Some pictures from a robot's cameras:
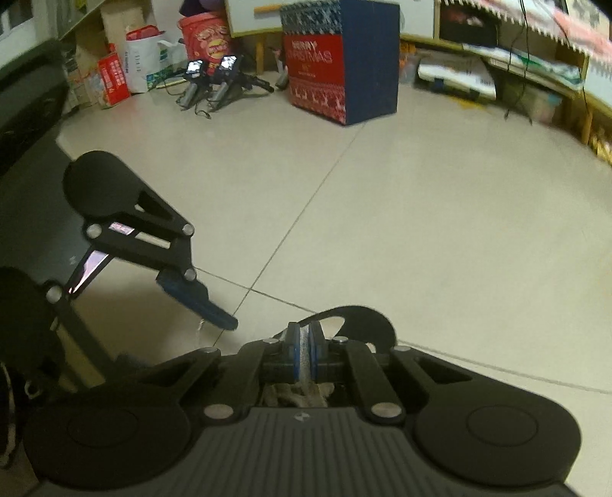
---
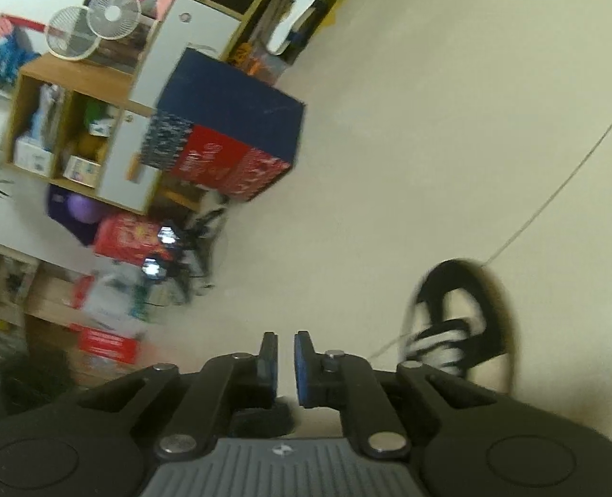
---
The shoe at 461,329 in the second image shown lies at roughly 9.3 inches from the camera.
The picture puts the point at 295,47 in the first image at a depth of 20.8 inches.
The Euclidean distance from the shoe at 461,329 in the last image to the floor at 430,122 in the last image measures 10.9 inches.
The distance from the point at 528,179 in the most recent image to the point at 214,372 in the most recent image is 12.1 inches.
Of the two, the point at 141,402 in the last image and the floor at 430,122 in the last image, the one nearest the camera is the point at 141,402 in the last image.
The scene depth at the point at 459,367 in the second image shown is 8.6 inches.
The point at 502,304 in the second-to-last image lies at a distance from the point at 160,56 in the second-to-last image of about 70.1 inches.
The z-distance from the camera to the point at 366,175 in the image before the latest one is 17.8 inches.
